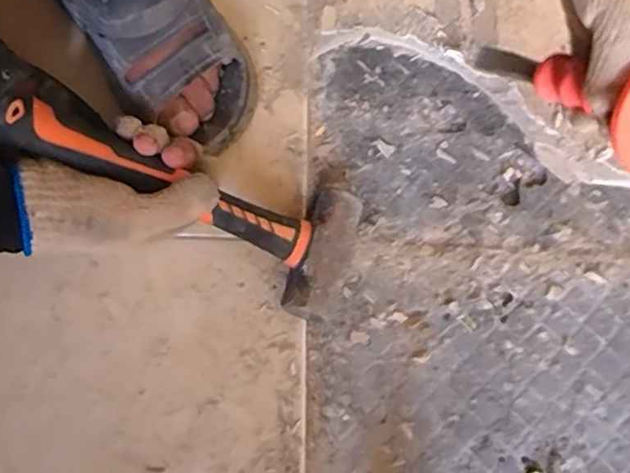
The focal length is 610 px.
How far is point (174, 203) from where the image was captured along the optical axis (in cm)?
40.9

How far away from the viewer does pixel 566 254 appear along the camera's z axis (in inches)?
21.09

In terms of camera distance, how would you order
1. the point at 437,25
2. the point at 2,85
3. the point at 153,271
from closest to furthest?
the point at 2,85
the point at 153,271
the point at 437,25

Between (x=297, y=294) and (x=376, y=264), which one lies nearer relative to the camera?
(x=297, y=294)

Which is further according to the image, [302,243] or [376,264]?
[376,264]

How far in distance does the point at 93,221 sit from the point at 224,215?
10.0cm

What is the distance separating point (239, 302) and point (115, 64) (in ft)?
0.70

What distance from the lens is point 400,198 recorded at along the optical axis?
53.2 centimetres

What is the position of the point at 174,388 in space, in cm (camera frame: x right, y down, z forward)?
(-11.0, 11.7, 47.4)

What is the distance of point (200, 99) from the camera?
48.2cm

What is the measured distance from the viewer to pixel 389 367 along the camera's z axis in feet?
1.65

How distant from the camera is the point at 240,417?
1.565 feet

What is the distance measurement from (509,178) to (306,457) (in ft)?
0.94

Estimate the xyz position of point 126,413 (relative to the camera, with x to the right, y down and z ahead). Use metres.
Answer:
(-0.145, 0.134, 0.464)

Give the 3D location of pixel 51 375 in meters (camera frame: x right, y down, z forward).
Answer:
(-0.206, 0.108, 0.466)

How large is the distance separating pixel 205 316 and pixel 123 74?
204mm

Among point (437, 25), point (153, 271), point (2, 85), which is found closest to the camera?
point (2, 85)

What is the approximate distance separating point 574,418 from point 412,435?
12.7 cm

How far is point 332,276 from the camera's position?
1.533ft

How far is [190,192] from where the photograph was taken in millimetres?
413

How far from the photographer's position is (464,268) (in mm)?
524

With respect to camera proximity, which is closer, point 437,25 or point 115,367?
point 115,367

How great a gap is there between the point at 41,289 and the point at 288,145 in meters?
0.24
